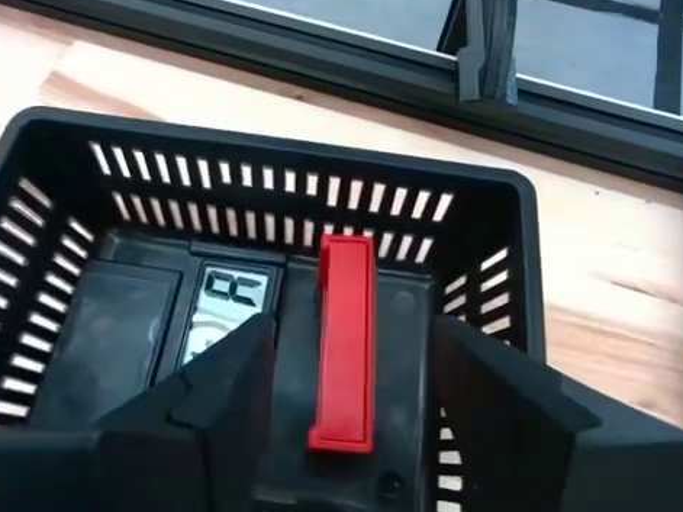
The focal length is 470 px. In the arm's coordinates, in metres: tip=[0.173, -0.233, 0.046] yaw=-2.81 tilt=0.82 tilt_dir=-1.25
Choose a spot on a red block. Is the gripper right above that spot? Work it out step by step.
Red block: pixel (344, 338)
Going straight down, the gripper lands at: (344, 362)
Gap right in the picture ≈ 0.000 m
Gap up in the picture ≈ 0.007 m
Picture right, in the arm's axes = (cos(yaw), sin(yaw)) = (cos(-2.81), sin(-2.81)) = (-0.946, -0.326)
Picture up, in the arm's axes = (-sin(yaw), cos(yaw)) = (0.326, -0.946)
Move = gap right · picture right + gap up · picture up = 0.000 · (-0.946, -0.326) + 0.007 · (0.326, -0.946) = (0.002, -0.007) m
Goal = tip + move = (0.173, -0.233) + (0.002, -0.007) = (0.175, -0.240) m
Distance to move = √(0.002² + (-0.007)²) = 0.007 m
Lined up (within 0.02 m)? 0.007 < 0.02, so yes
